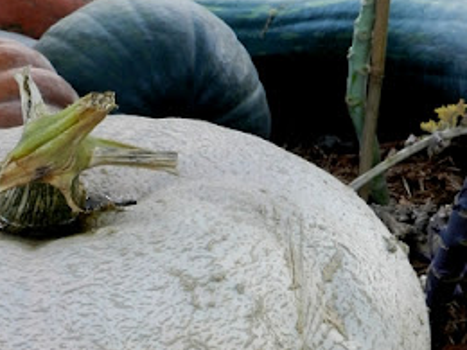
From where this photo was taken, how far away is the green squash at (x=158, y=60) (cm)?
approximately 227.2 centimeters
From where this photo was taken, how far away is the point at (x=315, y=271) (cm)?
approximately 132.4 centimeters
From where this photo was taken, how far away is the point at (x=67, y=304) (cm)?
approximately 127.6 centimeters
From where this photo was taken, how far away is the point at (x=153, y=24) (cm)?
approximately 228.7 centimeters
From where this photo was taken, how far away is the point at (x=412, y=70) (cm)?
approximately 240.3 centimeters
